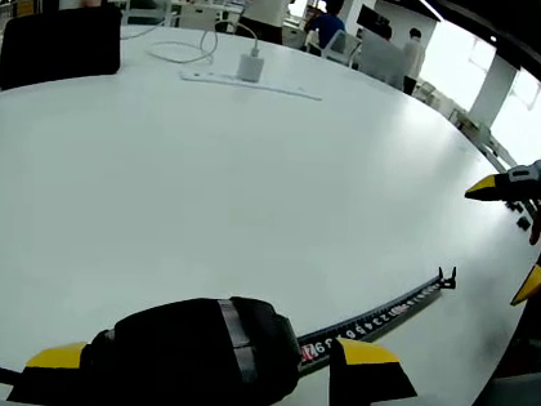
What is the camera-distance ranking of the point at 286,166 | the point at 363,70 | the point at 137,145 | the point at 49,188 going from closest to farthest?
the point at 49,188, the point at 137,145, the point at 286,166, the point at 363,70

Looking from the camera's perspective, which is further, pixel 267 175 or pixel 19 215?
pixel 267 175

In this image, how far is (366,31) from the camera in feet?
4.07

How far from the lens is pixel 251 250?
0.685 ft

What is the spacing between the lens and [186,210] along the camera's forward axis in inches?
8.44

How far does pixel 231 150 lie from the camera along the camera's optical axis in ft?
0.98

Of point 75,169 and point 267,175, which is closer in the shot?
point 75,169

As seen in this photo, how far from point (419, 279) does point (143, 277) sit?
26.2cm

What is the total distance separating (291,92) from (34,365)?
562mm

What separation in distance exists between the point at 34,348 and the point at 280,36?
3.21 m

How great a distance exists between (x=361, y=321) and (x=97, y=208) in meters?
0.22

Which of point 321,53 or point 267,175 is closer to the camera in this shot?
point 267,175

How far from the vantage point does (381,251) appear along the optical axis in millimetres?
263

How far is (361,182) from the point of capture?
0.35m

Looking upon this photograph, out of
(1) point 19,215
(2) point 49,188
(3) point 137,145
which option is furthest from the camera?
(3) point 137,145

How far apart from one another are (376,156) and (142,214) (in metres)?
0.38

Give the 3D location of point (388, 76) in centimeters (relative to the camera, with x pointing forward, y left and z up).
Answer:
(142.1, -73.4, 74.7)

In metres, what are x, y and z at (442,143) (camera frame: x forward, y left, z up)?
(0.783, -0.591, 0.199)

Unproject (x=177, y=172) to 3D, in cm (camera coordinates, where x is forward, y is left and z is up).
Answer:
(24.5, 8.7, 2.9)

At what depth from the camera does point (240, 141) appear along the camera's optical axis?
0.32m

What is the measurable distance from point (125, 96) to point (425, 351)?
46.3 centimetres

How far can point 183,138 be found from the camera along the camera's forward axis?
0.945ft

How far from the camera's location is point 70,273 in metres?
0.14
